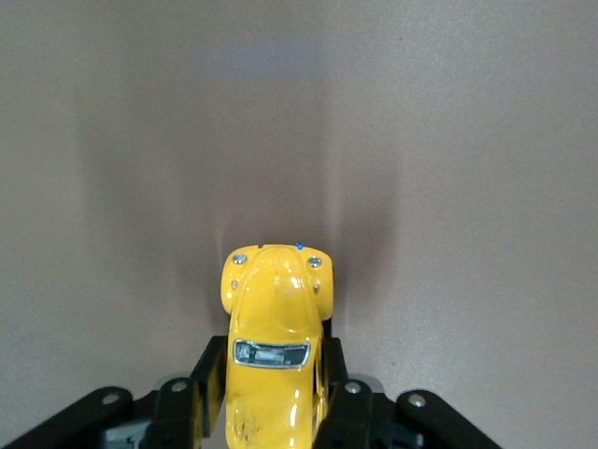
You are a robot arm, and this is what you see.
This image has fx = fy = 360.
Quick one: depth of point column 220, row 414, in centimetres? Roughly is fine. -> 17 cm.
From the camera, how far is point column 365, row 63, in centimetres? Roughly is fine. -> 15 cm.
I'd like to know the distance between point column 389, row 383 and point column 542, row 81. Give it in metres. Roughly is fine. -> 0.14 m.
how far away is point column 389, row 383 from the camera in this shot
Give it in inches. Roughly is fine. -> 7 in.
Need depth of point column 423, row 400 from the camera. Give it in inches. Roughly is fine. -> 4 in.
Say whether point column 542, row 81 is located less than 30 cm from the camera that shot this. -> Yes.
